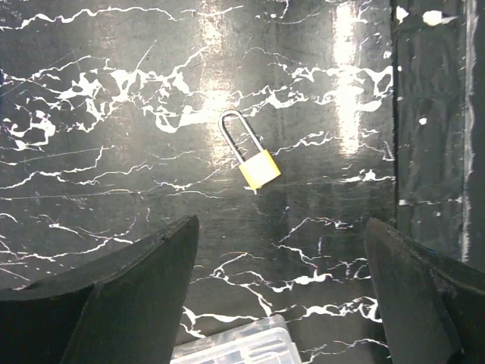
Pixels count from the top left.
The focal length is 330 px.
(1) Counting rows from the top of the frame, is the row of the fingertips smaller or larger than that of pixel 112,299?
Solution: Smaller.
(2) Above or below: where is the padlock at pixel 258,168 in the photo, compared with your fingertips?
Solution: Above.
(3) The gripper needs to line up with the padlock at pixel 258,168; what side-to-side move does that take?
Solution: Left: 2.7 centimetres.
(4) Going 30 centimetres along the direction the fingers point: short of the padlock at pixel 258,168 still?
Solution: No.
